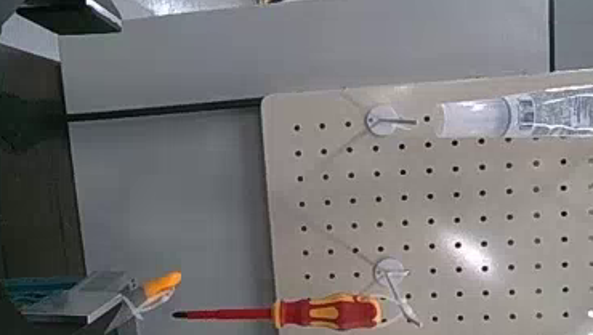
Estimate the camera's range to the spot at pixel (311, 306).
12.7 in
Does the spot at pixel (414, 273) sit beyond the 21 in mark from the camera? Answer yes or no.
no
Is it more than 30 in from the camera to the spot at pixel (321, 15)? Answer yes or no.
no
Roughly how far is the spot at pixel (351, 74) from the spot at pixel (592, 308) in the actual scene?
14.9 in
